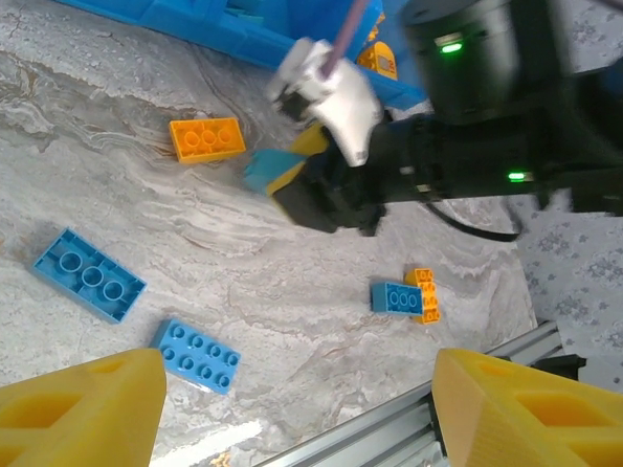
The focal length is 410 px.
[INFO] the blue bin at 194,22 vertical misalignment, end effector frame: 3 inches up
[INFO] the blue bin at 194,22 axial distance ahead of gripper: 12 inches
[INFO] left/right shift for the blue bin at 194,22: 3 inches to the left
